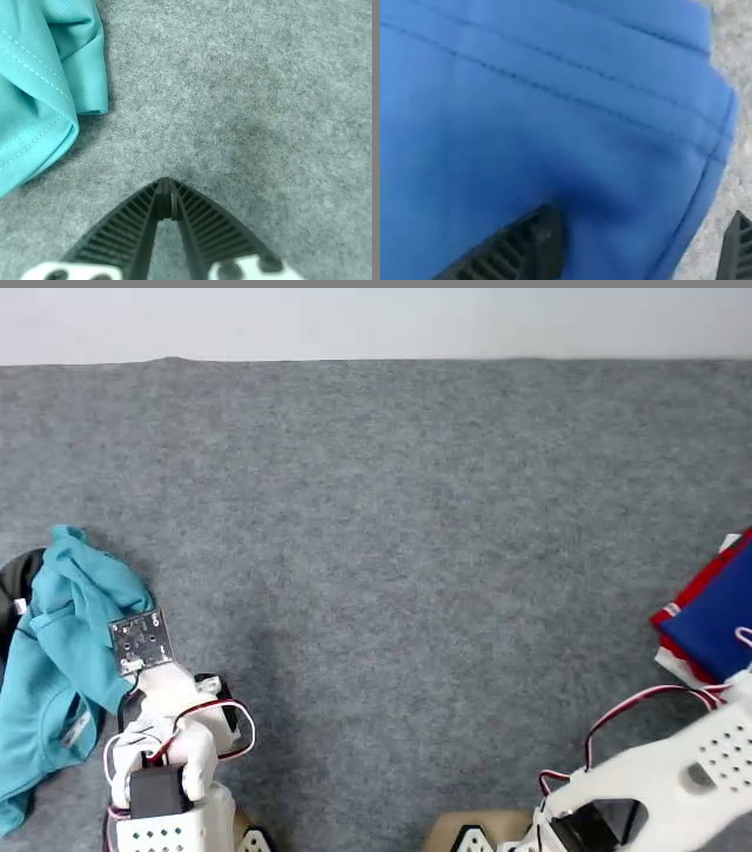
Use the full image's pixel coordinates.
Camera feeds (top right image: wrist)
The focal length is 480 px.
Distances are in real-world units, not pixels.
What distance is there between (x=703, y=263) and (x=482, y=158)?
107mm

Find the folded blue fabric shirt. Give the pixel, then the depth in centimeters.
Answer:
[404, 98], 11.8 centimeters

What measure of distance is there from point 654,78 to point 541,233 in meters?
0.046

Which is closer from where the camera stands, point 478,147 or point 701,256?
point 478,147

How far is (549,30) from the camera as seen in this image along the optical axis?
116 millimetres

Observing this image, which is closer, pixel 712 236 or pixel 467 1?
pixel 467 1

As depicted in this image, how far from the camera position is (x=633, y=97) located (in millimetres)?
113

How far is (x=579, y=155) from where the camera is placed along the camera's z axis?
11.8 centimetres

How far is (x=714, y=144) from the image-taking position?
0.114 meters

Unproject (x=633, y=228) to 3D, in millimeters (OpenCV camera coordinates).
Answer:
(17, 22, 119)

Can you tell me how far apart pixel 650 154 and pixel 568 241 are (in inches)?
1.25

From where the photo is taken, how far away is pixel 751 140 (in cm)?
19.2

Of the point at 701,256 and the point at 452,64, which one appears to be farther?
the point at 701,256

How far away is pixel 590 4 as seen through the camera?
0.379 ft

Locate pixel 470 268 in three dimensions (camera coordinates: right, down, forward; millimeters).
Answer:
(-20, 27, 103)

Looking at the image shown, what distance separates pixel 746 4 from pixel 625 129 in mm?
113

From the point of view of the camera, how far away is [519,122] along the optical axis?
0.118 m

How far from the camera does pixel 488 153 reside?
0.121 metres
